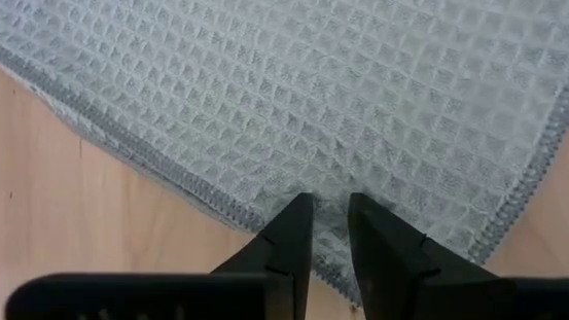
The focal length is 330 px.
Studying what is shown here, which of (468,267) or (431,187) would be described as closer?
(468,267)

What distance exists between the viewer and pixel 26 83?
148 mm

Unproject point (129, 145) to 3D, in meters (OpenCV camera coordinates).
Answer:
(-0.061, -0.006, 0.133)

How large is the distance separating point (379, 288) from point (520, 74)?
0.082m

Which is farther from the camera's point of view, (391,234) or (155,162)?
(155,162)

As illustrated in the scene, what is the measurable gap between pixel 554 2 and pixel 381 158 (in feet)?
0.242

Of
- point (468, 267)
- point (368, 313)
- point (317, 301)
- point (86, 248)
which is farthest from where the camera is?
point (86, 248)

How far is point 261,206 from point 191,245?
3.6 centimetres

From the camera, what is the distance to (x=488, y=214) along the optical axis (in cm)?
10.2

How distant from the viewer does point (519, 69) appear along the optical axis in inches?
4.00

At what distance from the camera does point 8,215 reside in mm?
157

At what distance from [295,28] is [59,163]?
120mm

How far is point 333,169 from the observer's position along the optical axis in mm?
114

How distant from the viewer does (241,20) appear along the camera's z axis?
126mm

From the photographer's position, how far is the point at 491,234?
0.337ft

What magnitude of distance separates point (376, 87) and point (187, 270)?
9.9 cm

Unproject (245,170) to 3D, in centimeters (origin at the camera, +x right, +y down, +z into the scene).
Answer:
(-1.4, 0.4, 12.1)

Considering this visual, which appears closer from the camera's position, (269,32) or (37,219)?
(269,32)

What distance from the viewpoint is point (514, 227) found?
0.105 metres

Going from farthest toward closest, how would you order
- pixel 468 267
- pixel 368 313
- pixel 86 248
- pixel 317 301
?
pixel 86 248, pixel 317 301, pixel 368 313, pixel 468 267

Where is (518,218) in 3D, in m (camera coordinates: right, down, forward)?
(0.075, 0.019, 0.103)

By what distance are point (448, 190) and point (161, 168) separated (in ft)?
0.339

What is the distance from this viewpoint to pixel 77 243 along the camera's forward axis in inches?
5.77
